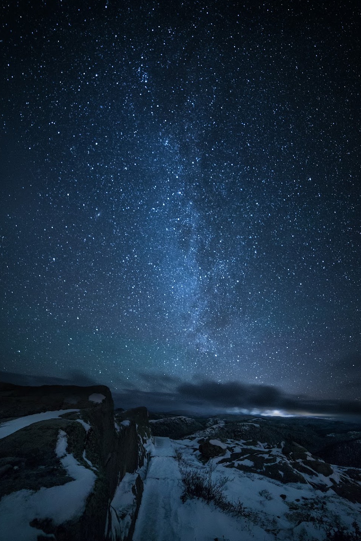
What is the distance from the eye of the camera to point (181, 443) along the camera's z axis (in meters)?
26.9

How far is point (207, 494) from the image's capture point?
8.83 metres

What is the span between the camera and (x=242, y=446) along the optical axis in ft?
79.8

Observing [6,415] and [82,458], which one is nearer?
[82,458]

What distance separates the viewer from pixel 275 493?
1132cm

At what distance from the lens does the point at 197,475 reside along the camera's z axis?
10785 mm

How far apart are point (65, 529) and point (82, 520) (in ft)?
1.33

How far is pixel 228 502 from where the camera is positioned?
28.5 feet

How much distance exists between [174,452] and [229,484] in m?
10.7

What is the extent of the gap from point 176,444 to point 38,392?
22.4m

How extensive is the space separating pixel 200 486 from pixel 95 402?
5908mm

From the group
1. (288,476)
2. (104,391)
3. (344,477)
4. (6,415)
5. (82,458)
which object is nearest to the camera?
(82,458)

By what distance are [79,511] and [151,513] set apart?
610cm

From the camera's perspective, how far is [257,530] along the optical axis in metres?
7.19

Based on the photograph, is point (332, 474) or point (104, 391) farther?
point (332, 474)

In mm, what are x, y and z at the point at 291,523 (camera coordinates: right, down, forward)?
(4412, 10086, 8204)

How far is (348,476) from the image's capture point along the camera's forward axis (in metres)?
20.3

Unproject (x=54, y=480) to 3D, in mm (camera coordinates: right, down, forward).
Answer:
(-2289, 3843, 3785)

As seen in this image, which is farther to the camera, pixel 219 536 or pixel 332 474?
pixel 332 474

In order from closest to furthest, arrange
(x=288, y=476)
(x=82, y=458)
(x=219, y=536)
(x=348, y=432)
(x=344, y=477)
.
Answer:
(x=82, y=458) < (x=219, y=536) < (x=288, y=476) < (x=344, y=477) < (x=348, y=432)

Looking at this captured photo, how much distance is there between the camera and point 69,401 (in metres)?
9.24

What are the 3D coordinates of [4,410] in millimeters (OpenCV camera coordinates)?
(-7365, 5909, 8749)

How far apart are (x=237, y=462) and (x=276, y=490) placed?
677 cm
